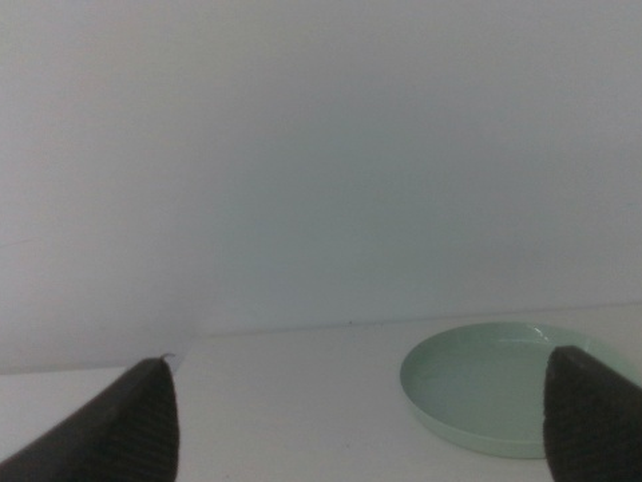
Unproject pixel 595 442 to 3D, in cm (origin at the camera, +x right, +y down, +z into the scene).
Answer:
(4.4, 3.3, 9.7)

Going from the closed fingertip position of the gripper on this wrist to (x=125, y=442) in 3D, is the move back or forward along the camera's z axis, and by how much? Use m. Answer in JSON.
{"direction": "back", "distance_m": 0.024}

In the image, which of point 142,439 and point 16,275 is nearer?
point 142,439

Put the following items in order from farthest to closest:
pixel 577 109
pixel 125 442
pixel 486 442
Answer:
pixel 577 109 → pixel 486 442 → pixel 125 442

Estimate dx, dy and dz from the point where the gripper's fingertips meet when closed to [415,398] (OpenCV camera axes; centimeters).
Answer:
(6.9, 9.8, 37.5)

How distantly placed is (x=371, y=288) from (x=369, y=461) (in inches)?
9.33

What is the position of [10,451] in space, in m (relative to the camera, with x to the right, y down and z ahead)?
(-0.253, 0.172, 0.503)

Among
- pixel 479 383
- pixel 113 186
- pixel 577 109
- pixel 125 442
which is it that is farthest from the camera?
pixel 113 186

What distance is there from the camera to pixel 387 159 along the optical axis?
601 mm

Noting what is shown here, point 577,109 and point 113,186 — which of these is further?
point 113,186

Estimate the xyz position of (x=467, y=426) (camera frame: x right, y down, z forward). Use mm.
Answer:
(111, 140, 455)

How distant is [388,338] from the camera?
619mm

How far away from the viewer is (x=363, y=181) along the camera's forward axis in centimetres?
60.9

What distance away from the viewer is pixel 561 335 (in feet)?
1.828

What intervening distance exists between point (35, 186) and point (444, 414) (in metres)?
0.456

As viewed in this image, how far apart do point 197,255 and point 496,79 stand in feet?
1.143

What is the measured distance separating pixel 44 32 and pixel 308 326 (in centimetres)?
38.6

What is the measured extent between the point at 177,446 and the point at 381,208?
0.509 metres

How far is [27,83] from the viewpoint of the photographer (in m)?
0.592

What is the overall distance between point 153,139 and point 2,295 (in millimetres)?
244

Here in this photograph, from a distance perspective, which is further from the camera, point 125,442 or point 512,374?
point 512,374

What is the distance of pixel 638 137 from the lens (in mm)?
586

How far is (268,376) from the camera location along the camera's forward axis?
0.574 meters

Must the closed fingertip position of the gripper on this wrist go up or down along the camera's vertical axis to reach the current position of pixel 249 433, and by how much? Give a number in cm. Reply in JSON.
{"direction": "down", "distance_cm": 12.2}

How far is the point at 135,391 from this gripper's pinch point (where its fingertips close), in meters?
0.043

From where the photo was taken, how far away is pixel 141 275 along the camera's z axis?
652 mm

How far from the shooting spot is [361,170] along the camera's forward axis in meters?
0.605
